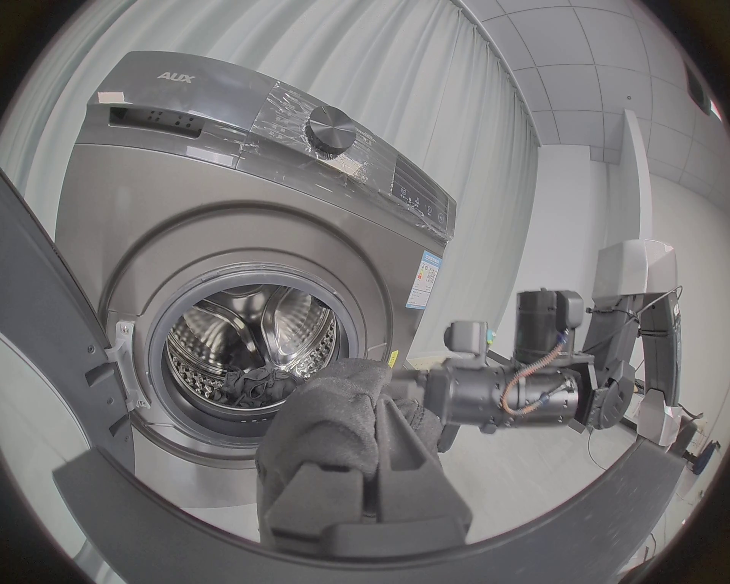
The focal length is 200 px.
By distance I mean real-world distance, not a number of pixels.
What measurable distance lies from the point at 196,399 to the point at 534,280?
2.765 metres

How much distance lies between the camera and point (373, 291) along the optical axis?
31.9 centimetres

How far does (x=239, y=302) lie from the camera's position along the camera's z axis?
1.509ft

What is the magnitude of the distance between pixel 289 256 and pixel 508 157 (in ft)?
6.603

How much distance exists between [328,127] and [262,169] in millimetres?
87

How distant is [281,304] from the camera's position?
0.538 metres

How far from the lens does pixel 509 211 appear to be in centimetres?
146.5

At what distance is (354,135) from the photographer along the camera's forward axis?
20.0 centimetres

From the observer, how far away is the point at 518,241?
175.9cm

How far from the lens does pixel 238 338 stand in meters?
0.501

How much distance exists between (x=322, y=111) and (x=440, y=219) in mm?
261

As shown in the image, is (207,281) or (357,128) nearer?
(207,281)

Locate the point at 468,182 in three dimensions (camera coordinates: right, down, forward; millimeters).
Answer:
(636, -667, 1026)

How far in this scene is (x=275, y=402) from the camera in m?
0.372

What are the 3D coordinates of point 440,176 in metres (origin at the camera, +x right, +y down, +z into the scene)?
(0.390, -0.594, 0.895)

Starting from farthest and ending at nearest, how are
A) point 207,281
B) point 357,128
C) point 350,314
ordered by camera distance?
point 350,314
point 357,128
point 207,281

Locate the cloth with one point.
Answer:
[334, 410]

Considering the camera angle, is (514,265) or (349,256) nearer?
(349,256)
